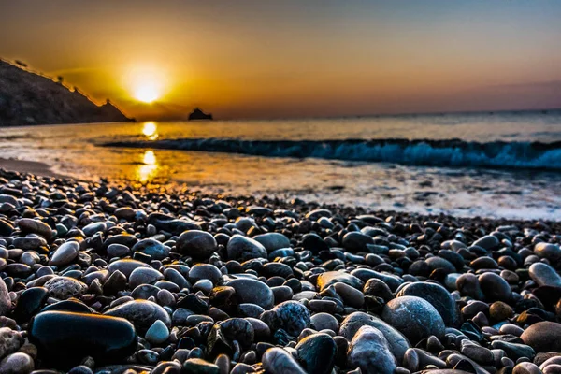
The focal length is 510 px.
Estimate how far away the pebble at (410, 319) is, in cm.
46.8
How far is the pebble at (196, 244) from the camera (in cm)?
62.4
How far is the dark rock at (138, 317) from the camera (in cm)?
41.4
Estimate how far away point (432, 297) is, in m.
0.528
